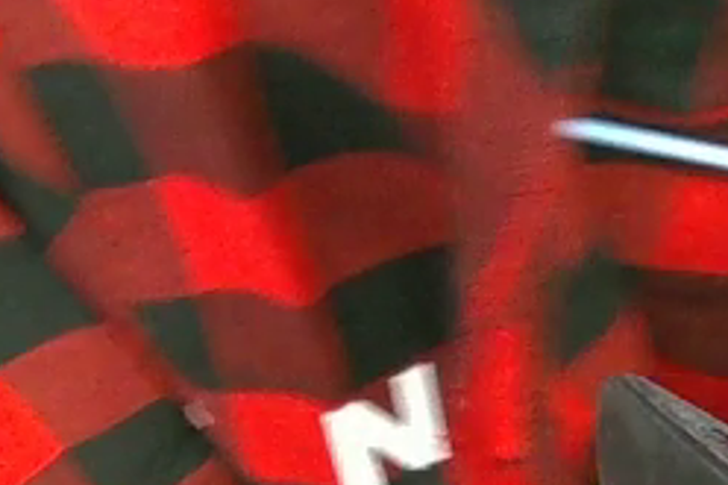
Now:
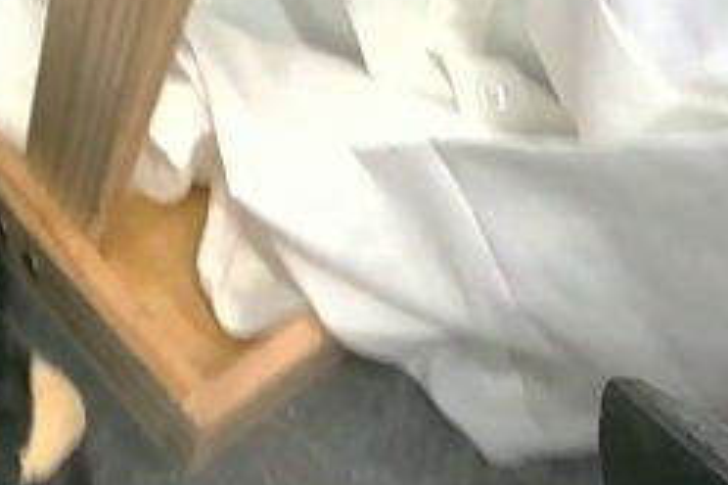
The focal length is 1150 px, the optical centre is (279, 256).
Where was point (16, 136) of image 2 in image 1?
out of view
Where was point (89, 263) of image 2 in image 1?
out of view
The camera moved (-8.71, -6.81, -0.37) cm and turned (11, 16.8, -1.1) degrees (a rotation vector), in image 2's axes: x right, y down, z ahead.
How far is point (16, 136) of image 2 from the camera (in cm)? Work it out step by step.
Same point in image 1: out of view, so can't triangulate
Depth by eye ≈ 48.3 cm
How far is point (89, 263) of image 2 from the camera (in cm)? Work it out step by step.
Same point in image 1: out of view, so can't triangulate
Depth by eye ≈ 46.8 cm
